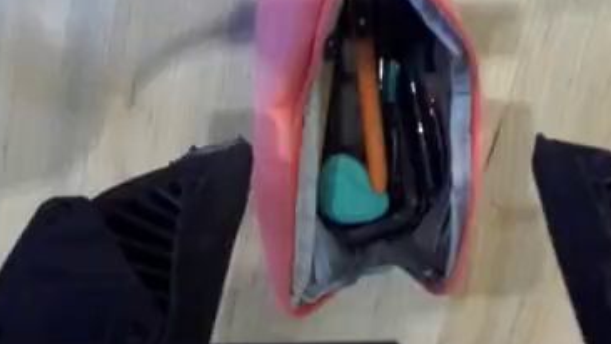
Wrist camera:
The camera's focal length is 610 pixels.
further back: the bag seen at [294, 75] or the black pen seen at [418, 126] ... black pen
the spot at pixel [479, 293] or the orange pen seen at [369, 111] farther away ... spot at pixel [479, 293]
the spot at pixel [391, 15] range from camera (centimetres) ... 30.6
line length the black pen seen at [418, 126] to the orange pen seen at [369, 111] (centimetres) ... 3.0
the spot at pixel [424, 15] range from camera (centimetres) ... 24.5
